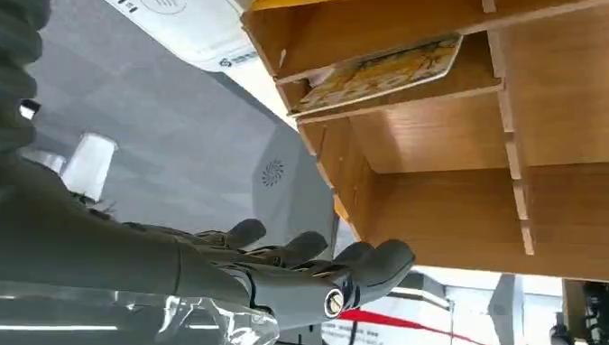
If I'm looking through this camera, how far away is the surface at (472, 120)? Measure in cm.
Roughly 22.4 cm.
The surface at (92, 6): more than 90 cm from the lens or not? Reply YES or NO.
YES
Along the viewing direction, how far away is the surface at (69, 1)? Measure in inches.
That's 52.6 in.
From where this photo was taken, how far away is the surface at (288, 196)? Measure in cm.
114.3 cm.
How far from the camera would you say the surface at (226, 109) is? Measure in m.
Its depth is about 1.908 m.
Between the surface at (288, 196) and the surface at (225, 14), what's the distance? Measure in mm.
929 mm
